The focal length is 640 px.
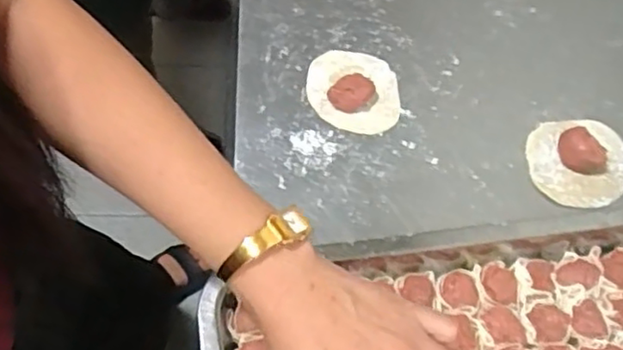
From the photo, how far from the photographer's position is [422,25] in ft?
2.007

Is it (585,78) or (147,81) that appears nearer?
(147,81)

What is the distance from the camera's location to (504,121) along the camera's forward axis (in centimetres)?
56.9

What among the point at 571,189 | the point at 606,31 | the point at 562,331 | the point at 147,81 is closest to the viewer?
the point at 147,81

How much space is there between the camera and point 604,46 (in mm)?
611

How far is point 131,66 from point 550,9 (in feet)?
1.436

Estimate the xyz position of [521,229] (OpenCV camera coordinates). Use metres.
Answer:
(0.146, 0.037, 0.468)

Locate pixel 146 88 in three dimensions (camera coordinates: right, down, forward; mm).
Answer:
(-92, -48, 351)

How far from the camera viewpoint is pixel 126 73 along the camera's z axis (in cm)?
34.6

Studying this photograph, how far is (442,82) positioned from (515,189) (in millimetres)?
115

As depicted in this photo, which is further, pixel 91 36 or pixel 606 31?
pixel 606 31

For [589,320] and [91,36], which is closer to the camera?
[91,36]

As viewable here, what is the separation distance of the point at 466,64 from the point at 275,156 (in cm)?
20.0

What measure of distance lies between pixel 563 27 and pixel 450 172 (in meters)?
0.198

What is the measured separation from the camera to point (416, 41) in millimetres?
602

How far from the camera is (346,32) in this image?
1.977 ft

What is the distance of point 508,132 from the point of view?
0.564 m

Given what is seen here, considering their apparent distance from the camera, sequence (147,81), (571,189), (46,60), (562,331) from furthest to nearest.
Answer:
(571,189), (562,331), (147,81), (46,60)

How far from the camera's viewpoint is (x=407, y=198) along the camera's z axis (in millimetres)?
530

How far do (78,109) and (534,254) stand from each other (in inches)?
13.19

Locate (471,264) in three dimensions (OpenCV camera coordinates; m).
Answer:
(0.114, 0.063, 0.478)

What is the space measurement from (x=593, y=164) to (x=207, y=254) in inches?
13.21

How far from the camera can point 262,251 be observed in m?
0.346
